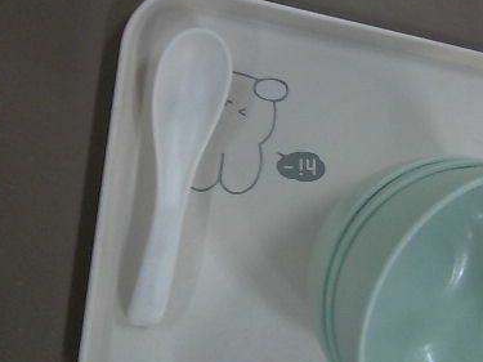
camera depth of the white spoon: 28.1 cm
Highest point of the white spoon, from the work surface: 2.3 cm
